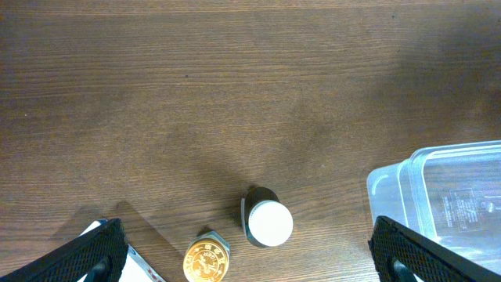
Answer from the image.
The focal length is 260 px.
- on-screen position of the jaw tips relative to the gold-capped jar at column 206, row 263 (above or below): above
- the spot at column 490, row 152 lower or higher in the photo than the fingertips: higher
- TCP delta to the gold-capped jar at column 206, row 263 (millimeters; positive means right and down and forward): (-38, +120, +81)
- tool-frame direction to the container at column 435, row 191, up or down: down
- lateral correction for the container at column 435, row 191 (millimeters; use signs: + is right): +224
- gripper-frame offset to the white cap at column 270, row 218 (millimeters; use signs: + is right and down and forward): (+14, +53, +65)
